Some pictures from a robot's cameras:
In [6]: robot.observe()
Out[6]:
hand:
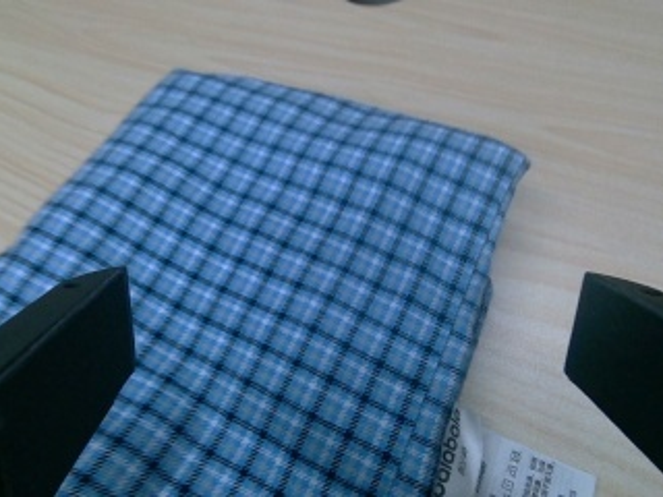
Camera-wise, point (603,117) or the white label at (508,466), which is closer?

The white label at (508,466).

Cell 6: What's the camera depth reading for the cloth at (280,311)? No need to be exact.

143 mm.

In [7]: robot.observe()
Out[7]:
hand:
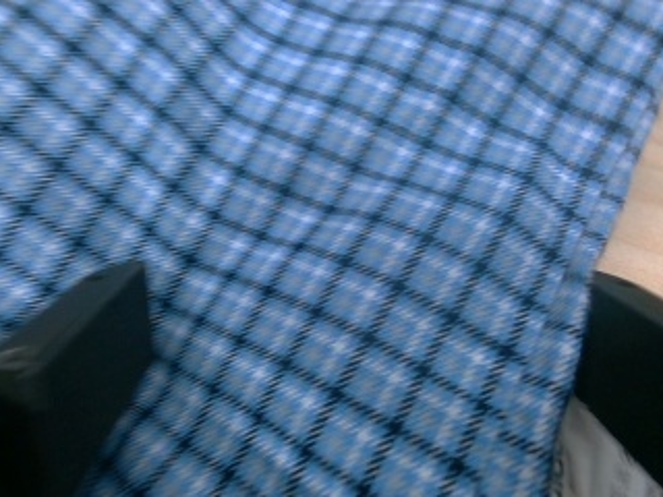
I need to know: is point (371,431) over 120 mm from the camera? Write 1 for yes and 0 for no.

0

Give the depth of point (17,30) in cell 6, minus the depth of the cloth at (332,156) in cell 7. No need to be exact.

175 mm.

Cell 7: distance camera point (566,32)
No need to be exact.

110 mm.

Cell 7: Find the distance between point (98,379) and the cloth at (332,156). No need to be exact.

74 mm.

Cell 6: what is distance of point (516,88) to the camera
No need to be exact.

214 mm.

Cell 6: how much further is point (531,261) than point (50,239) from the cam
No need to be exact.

27 mm.

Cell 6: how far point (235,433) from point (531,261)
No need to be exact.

118 mm.

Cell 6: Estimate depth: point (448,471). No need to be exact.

134 mm.

